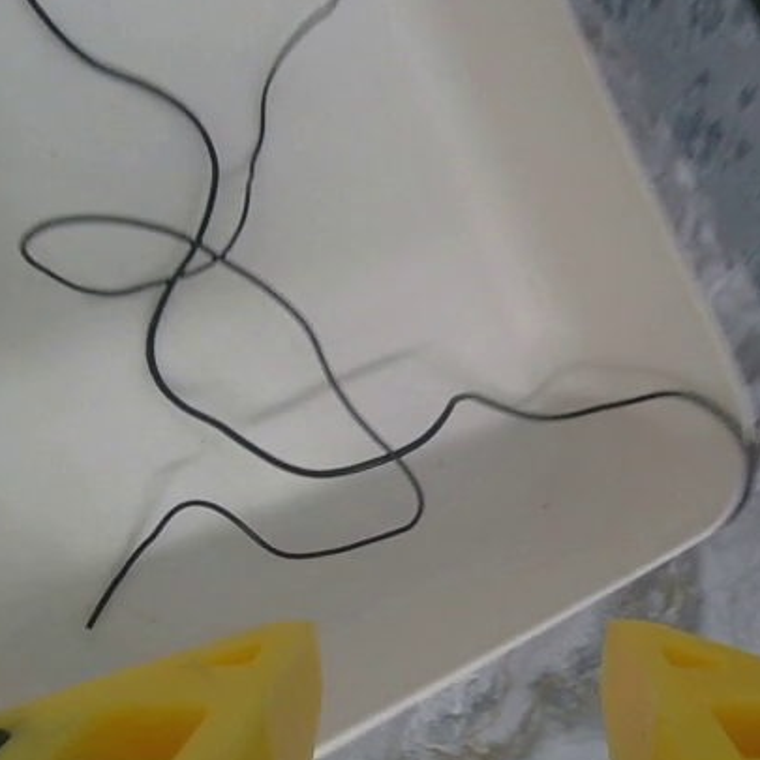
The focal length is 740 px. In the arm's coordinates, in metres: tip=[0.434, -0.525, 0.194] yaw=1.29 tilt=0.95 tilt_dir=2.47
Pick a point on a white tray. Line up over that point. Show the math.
White tray: at (460, 218)
Spot straight below the gripper: (212, 683)
Offset right in the image ≈ 0.084 m
Offset up in the image ≈ 0.197 m
Image right, in the arm's axes = (cos(yaw), sin(yaw)) = (cos(1.29), sin(1.29)) = (0.277, 0.961)
Image up, in the arm's axes = (-sin(yaw), cos(yaw)) = (-0.961, 0.277)
Move = offset right × image right + offset up × image up = 0.084 × (0.277, 0.961) + 0.197 × (-0.961, 0.277) = (-0.166, 0.135) m
Target = tip + move = (0.434, -0.525) + (-0.166, 0.135) = (0.268, -0.390) m
Length of the move = √((-0.166)² + 0.135²) = 0.214 m
Already lined up (within 0.02 m)? 0.214 ≥ 0.02, so no
